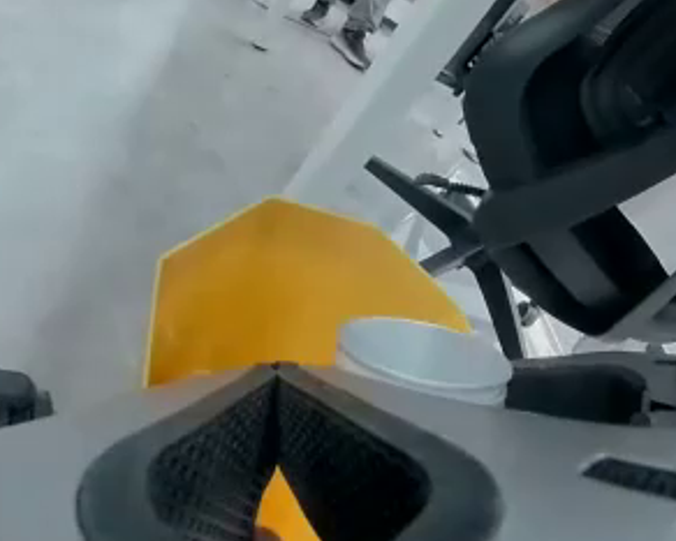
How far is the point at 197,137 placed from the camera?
2.035 feet

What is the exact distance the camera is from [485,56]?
1.158 feet

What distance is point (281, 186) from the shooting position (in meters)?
0.688

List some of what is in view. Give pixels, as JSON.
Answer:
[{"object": "bin", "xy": [258, 285]}]

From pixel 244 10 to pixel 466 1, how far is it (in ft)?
4.596

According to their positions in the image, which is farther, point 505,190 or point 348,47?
point 348,47

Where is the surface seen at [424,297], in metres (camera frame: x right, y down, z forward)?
(0.066, 0.021, 0.272)

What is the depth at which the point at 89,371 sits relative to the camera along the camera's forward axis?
32.8 cm

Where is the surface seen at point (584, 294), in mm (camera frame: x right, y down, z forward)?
(297, 39, 399)

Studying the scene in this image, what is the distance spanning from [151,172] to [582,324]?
67.3cm

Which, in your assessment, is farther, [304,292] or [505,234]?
[505,234]

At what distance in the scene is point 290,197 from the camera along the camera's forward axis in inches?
19.23

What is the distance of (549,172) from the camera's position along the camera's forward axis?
352 millimetres

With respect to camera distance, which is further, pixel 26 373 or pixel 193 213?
pixel 193 213

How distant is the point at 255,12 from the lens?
1.282 meters

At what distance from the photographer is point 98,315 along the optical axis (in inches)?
14.21

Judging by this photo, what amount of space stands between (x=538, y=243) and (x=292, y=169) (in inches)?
20.29

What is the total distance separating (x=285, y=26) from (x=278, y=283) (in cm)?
157.7
